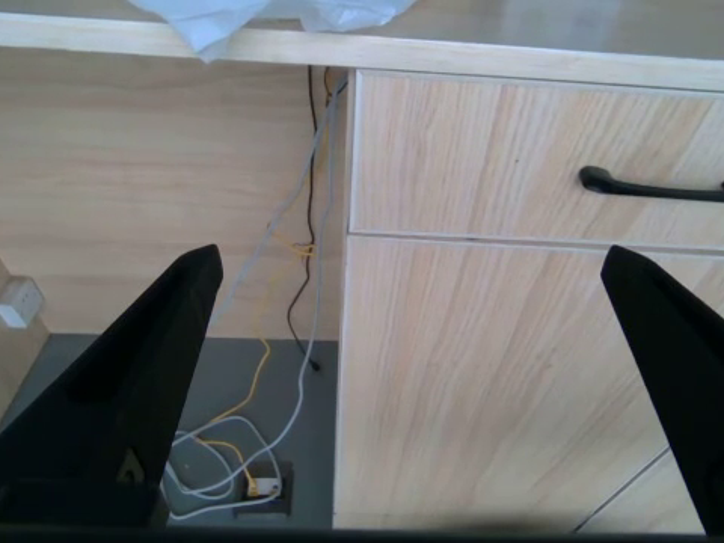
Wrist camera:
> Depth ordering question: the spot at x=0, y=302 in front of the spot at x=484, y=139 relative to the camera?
No
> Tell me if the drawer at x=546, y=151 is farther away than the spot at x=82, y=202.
No
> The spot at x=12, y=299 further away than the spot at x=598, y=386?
Yes
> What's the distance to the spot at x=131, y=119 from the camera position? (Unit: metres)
~0.889 meters
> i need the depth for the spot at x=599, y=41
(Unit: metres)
~0.289 meters
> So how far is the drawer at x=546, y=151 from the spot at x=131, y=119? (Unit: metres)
~0.780 meters
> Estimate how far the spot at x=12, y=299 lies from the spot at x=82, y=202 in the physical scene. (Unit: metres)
~0.288 meters
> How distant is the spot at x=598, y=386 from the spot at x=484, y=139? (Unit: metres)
~0.348 meters
